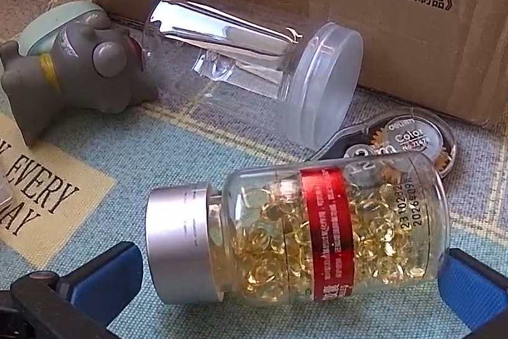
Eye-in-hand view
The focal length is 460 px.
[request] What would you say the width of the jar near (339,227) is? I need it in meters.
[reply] 0.044 m
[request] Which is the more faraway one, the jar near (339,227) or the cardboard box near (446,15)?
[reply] the cardboard box
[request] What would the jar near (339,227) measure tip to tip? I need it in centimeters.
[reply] 9.4 cm
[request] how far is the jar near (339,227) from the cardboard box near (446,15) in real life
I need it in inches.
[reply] 3.9 in
